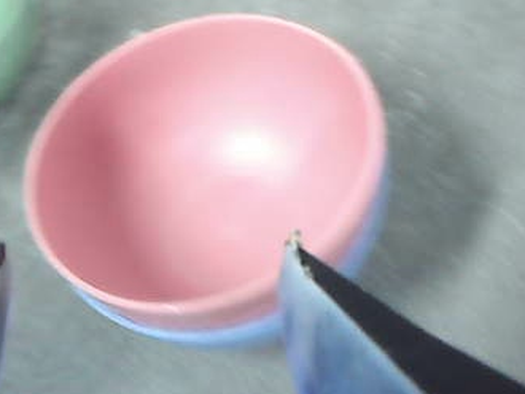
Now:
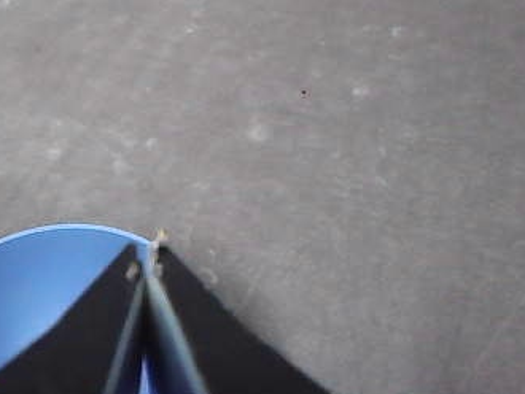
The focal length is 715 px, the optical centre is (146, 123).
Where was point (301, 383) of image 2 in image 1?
on the gripper
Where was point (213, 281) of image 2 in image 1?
[418, 105]
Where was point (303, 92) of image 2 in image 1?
out of view
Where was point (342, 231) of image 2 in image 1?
out of view
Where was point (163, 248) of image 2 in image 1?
on the gripper
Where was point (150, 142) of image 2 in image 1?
out of view
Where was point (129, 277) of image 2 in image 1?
on the gripper
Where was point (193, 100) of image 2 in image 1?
out of view
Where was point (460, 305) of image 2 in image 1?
out of view
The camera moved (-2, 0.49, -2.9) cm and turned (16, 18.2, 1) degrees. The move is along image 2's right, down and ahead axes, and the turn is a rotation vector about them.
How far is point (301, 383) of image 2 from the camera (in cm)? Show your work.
In image 1: it moves with the camera, so can't triangulate
Depth: about 8.4 cm
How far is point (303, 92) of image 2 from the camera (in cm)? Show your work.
In image 1: out of view, so can't triangulate
Depth: about 53.3 cm
